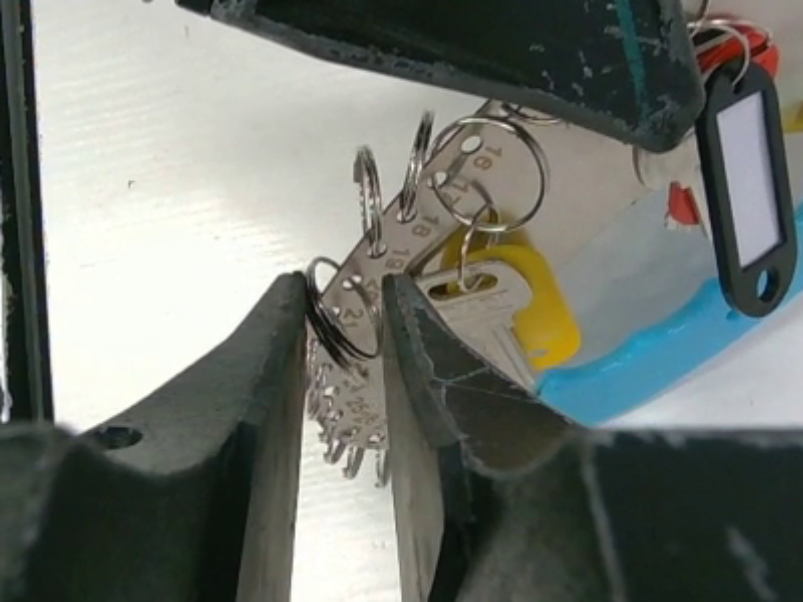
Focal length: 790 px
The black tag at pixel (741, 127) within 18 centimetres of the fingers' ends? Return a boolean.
True

